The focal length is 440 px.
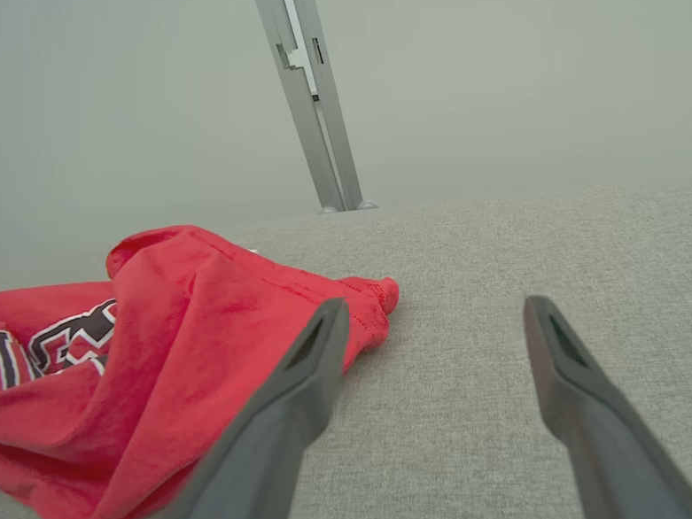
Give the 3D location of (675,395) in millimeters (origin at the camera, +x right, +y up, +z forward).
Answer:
(151, -63, 177)

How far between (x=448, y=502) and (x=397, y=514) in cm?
2.1

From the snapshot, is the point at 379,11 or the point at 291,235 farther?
the point at 379,11

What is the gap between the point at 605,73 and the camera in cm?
58.6

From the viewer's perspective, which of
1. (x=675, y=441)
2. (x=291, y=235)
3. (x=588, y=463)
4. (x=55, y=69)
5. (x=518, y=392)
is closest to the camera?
(x=588, y=463)

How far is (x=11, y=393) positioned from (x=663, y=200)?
1.444ft

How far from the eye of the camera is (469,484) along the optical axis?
6.82 inches

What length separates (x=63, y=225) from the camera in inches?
36.22

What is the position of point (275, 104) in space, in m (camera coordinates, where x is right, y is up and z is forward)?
(-0.108, 0.242, 0.720)

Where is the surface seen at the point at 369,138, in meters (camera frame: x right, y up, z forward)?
(0.039, 0.195, 0.717)

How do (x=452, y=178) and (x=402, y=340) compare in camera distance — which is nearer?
(x=402, y=340)

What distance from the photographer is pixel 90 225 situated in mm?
908

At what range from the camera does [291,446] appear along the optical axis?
0.252 ft

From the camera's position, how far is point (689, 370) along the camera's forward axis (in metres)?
0.186

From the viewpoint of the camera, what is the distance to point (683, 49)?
0.548 metres

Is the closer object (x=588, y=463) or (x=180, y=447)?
(x=588, y=463)

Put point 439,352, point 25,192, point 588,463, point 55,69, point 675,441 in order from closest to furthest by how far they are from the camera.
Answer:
point 588,463 → point 675,441 → point 439,352 → point 55,69 → point 25,192

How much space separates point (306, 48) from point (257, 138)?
0.542ft

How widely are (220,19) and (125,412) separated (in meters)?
0.628

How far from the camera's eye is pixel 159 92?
2.449 ft

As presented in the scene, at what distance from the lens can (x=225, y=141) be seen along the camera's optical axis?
76.7cm

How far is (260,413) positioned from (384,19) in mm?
659

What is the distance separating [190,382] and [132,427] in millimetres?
30
